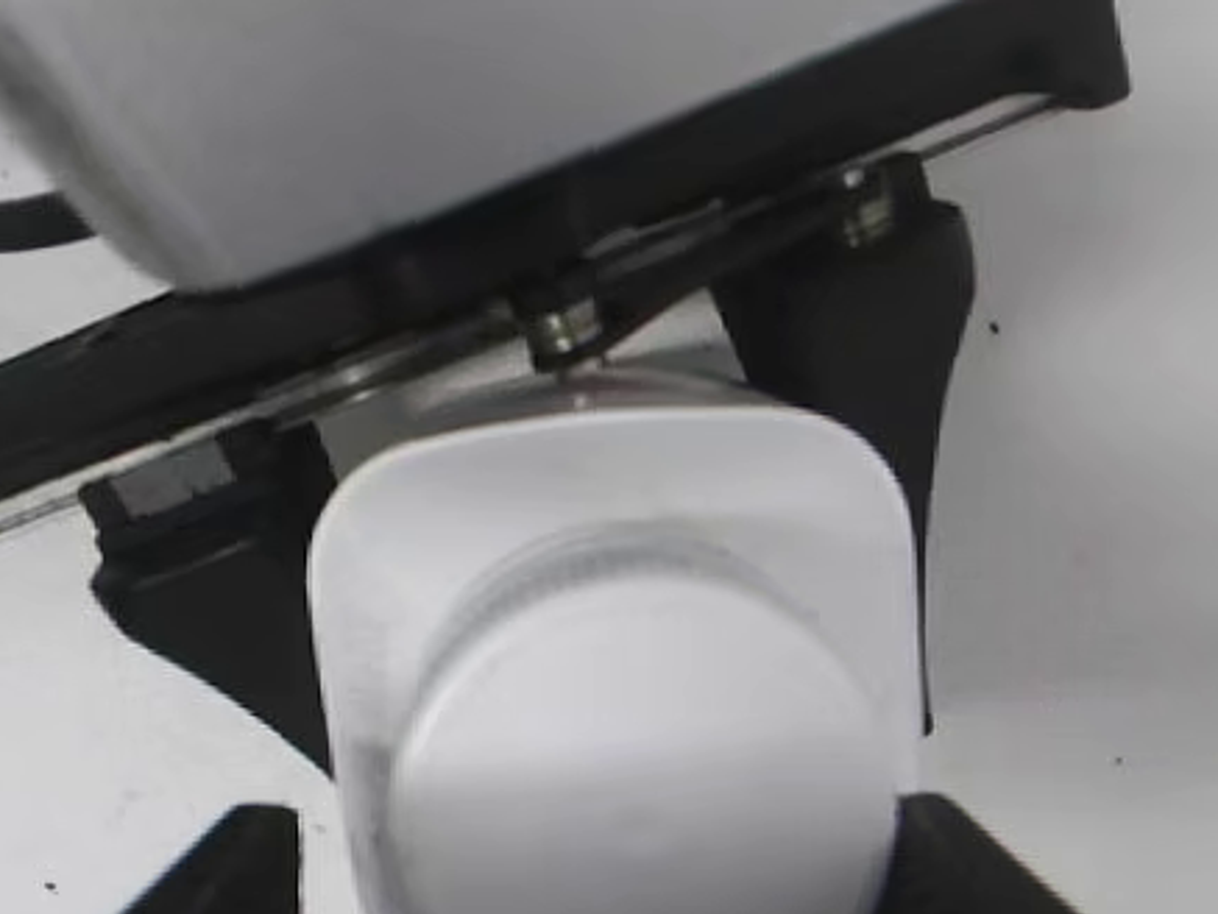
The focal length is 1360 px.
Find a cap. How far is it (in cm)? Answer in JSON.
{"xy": [634, 840], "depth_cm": 10.1}
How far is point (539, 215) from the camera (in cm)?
12.4
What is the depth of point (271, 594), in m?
0.149
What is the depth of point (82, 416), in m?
0.149
